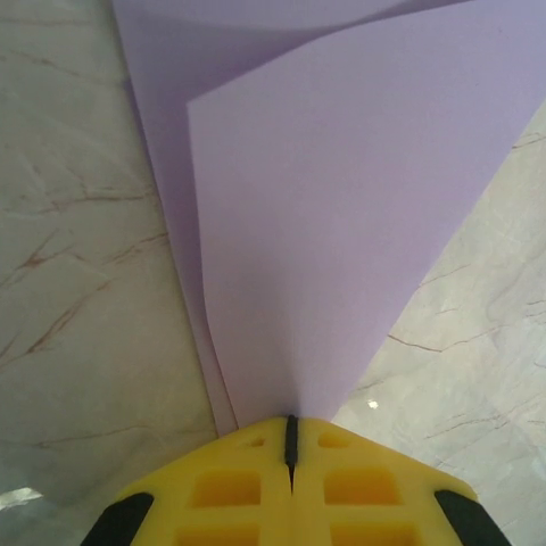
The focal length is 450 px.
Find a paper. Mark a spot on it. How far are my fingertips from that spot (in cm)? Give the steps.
Where the fingertips would meet: pixel (290, 443), depth ≈ 9.3 cm
Paper: pixel (345, 156), depth ≈ 7.2 cm
Ahead = object depth - fingertip depth = 7.2 - 9.3 = -2.1 cm
Right of the fingertips ≈ 0.9 cm
Down from the fingertips ≈ -5.4 cm
Straight-line distance = √(ahead² + right² + down²) = √((-2.1)² + 0.9² + (-5.4)²) = 5.9 cm
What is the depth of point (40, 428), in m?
0.064
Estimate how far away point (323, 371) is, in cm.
9.0
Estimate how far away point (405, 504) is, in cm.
6.0
